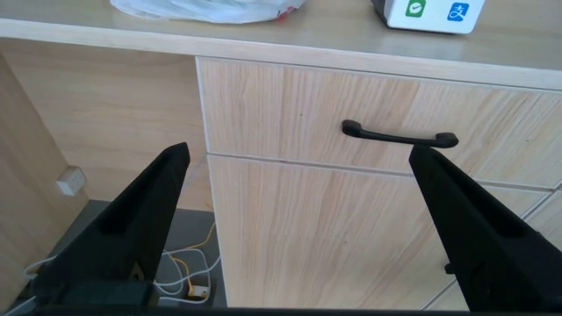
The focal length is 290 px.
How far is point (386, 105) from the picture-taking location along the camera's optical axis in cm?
29.3

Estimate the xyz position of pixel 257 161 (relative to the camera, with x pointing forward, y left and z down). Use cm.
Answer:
(36.2, 2.6, -0.5)

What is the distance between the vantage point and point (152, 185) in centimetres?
9.5

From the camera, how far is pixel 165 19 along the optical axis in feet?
0.930

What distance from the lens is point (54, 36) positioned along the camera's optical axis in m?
0.274

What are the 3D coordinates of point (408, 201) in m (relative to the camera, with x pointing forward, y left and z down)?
(0.390, -0.173, 0.047)

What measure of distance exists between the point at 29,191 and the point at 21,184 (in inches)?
1.47

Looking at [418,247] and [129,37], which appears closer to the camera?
[129,37]

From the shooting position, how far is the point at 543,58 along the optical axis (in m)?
0.277

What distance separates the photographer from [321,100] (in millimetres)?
294

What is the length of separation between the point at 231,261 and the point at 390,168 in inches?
13.52

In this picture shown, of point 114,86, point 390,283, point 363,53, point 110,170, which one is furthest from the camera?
point 110,170

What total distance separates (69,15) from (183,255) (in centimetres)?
94.3

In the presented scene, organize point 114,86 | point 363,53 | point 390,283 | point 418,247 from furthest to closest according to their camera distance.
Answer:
point 114,86 > point 390,283 > point 418,247 > point 363,53

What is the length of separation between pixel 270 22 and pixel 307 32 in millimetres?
41

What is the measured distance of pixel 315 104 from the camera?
0.978 feet

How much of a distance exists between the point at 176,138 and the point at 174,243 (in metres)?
0.417

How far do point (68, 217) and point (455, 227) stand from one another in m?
1.357

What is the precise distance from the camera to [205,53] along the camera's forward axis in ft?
0.884

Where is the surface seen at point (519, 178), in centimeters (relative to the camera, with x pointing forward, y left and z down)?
(34.6, -28.5, 1.4)

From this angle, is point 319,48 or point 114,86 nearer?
point 319,48

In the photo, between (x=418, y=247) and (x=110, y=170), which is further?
(x=110, y=170)

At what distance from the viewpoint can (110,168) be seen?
1.090 meters
